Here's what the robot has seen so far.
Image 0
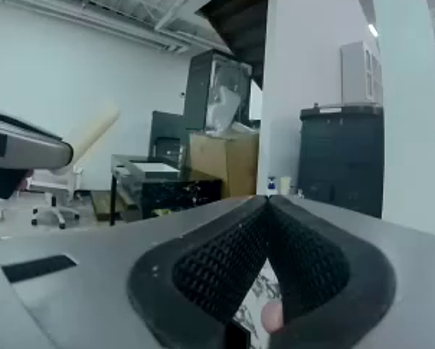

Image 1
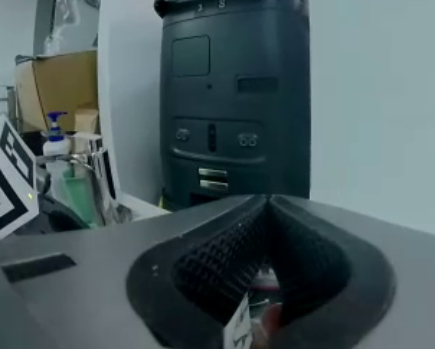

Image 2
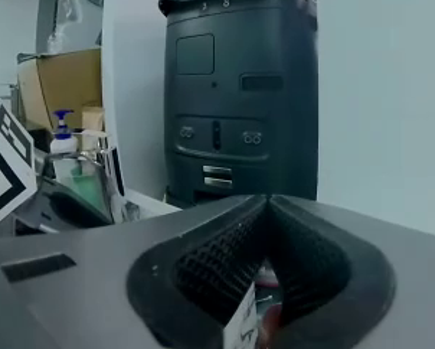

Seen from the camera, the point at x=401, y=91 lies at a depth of fifteen centimetres.
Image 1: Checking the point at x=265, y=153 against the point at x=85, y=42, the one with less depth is the point at x=265, y=153.
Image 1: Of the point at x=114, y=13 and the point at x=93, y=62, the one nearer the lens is the point at x=114, y=13.
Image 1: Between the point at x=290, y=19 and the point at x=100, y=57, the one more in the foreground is the point at x=290, y=19.
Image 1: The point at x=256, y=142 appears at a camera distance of sixty centimetres.
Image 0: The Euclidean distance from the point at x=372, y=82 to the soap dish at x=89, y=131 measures two hundred sixty centimetres.
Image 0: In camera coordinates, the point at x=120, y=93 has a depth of three hundred forty-one centimetres.
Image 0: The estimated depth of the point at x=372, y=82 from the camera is one hundred eighty-five centimetres.
